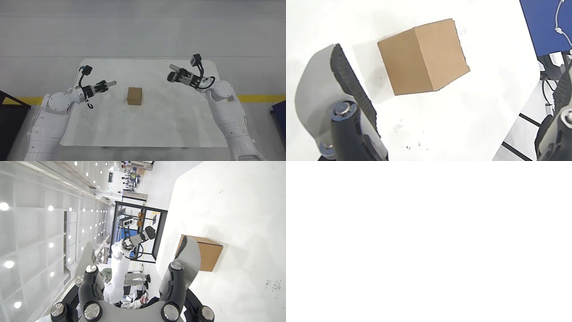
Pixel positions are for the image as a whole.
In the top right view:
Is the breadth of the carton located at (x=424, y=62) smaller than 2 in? No
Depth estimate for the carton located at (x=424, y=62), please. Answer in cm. The depth is 25.6 cm.
